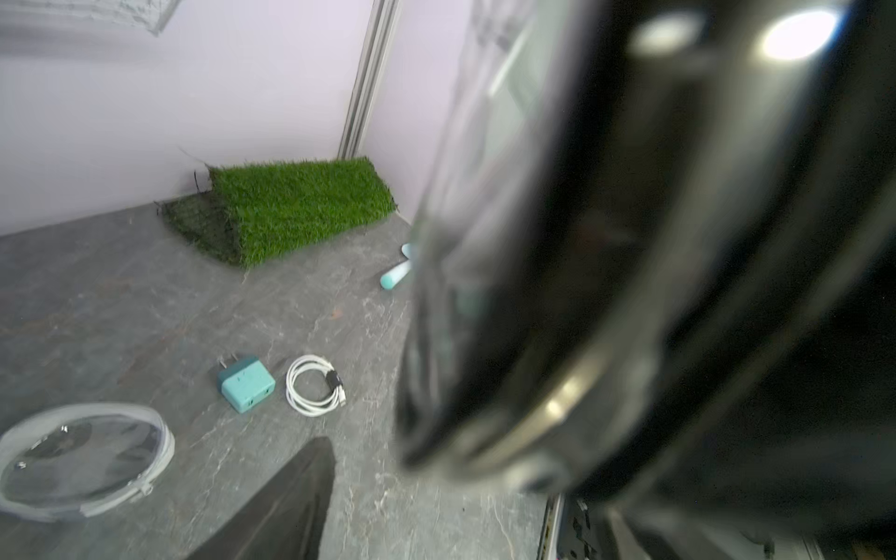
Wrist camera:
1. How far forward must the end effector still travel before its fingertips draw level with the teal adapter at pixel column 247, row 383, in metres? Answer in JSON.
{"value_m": 0.198}
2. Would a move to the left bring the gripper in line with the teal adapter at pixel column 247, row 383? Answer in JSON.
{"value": true}
